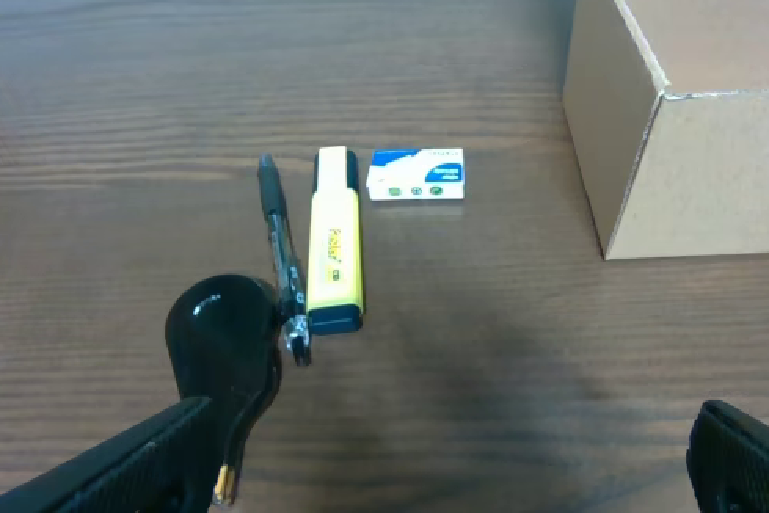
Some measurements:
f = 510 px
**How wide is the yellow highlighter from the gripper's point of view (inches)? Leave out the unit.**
1.0

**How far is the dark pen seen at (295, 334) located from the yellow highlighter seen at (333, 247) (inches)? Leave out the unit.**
1.9

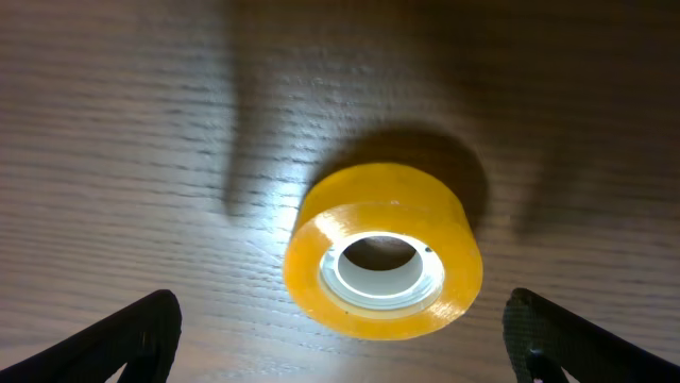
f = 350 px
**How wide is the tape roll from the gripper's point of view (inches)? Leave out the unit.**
2.0

